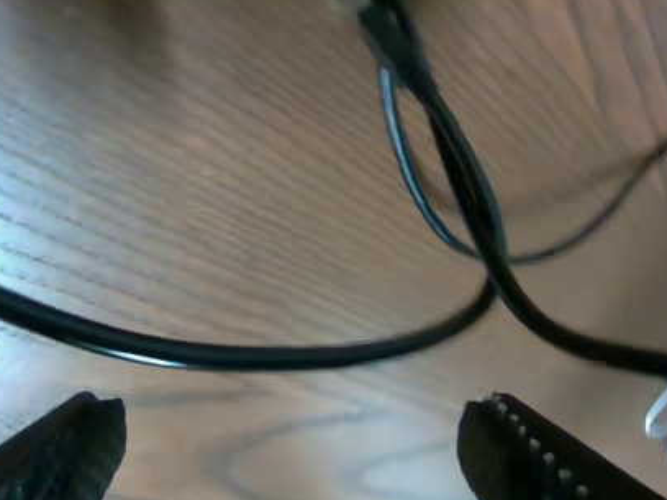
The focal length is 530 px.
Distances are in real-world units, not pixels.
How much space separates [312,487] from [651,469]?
50.0 cm

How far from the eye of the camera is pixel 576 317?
0.339 m

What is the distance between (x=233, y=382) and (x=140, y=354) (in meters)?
0.046

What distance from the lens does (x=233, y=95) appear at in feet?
0.513

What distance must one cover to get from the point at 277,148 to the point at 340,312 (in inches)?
3.36

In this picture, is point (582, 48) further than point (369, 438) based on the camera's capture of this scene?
No

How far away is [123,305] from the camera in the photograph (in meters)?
0.175

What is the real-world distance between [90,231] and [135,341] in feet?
0.158

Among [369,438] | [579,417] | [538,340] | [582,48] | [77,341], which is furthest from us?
[579,417]

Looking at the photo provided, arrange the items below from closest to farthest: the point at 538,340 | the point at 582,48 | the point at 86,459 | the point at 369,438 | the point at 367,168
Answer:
the point at 86,459, the point at 367,168, the point at 582,48, the point at 369,438, the point at 538,340

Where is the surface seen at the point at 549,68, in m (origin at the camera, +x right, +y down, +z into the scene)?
(0.085, -0.072, 0.215)

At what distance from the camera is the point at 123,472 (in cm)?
21.7

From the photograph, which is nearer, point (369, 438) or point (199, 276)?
point (199, 276)

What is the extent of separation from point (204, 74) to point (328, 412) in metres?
0.178

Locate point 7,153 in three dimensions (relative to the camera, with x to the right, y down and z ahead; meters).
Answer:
(-0.086, -0.025, 0.133)

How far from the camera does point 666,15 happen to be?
23.4cm

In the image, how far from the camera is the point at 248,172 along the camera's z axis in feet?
0.566

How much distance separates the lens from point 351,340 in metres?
0.244

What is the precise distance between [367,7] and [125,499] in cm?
21.8

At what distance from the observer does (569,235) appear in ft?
0.940

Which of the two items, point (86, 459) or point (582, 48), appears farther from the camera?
point (582, 48)

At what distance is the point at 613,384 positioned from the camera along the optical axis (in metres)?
0.428

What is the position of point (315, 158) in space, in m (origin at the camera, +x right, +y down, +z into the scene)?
(-0.007, -0.032, 0.182)
